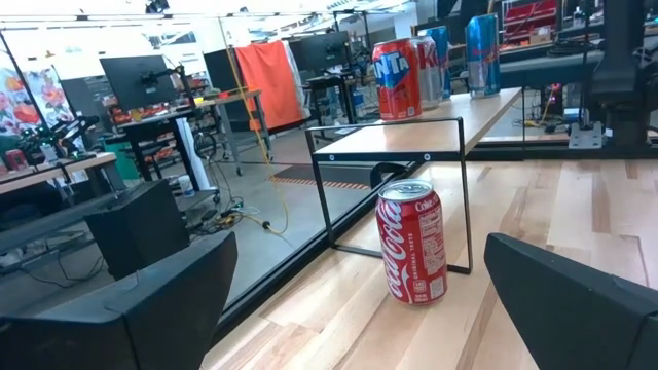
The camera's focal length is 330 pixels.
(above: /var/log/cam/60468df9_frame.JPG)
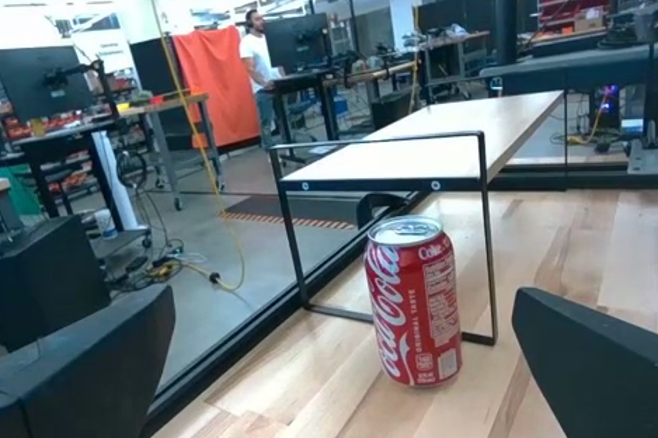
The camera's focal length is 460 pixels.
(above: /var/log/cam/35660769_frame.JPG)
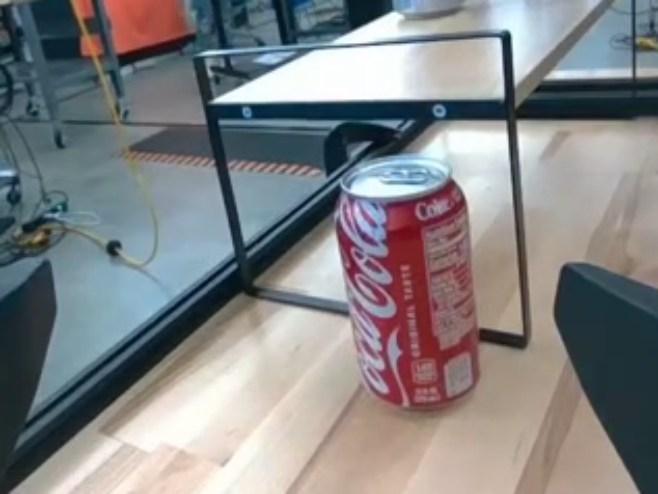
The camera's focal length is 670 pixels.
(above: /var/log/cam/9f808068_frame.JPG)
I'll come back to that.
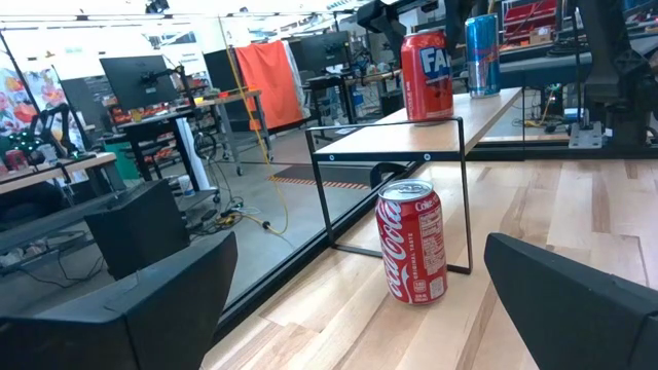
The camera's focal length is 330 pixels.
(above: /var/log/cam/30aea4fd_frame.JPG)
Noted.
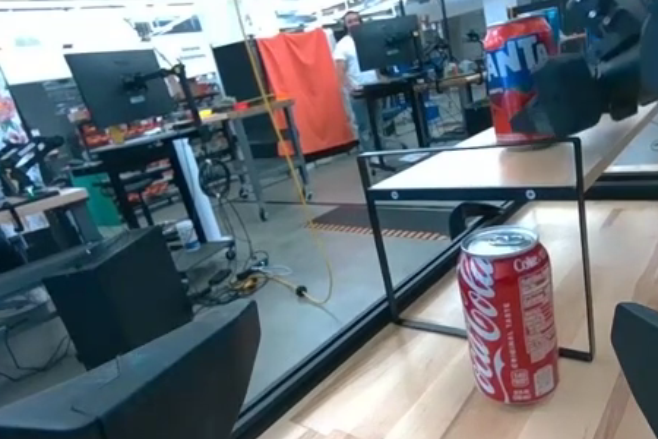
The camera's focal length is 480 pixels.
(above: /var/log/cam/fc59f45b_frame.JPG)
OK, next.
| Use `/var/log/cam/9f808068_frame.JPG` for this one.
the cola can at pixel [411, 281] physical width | 60 mm |
